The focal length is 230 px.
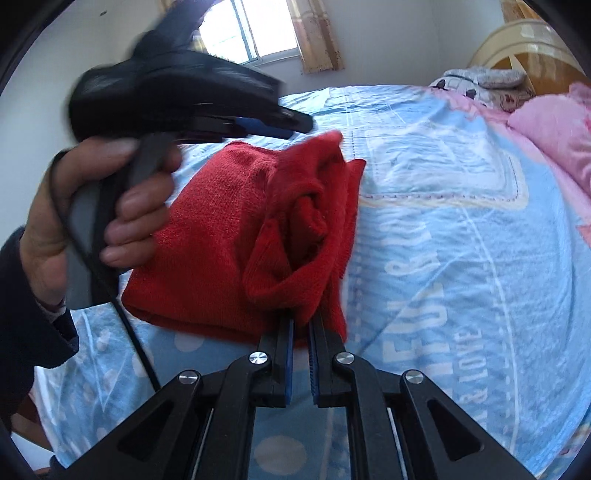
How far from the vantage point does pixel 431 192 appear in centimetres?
21.2

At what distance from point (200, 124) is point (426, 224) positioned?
0.206m

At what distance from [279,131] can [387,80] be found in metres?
2.038

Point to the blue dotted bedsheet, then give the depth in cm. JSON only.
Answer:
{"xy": [462, 240], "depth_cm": 15.7}

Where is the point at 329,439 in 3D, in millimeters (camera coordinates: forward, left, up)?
(91, -17, -99)

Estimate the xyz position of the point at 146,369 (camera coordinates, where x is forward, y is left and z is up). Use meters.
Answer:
(0.135, 0.121, -0.092)

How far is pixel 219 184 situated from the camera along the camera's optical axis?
0.196 metres

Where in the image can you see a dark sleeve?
[22,332]

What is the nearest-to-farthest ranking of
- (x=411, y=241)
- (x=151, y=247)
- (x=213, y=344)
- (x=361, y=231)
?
1. (x=151, y=247)
2. (x=213, y=344)
3. (x=411, y=241)
4. (x=361, y=231)

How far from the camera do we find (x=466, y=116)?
1.292 feet

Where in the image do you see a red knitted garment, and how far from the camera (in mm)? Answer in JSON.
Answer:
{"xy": [222, 240], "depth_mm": 151}

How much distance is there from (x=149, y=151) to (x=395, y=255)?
18.3 centimetres

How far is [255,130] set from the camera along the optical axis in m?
0.164

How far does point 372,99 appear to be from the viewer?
0.613 metres

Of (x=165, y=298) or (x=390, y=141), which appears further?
(x=390, y=141)

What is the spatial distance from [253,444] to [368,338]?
9.5 centimetres

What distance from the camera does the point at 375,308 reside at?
0.141 m

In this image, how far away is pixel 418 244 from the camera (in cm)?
16.8

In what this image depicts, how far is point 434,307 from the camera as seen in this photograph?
0.127 metres

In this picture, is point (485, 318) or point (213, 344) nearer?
point (485, 318)
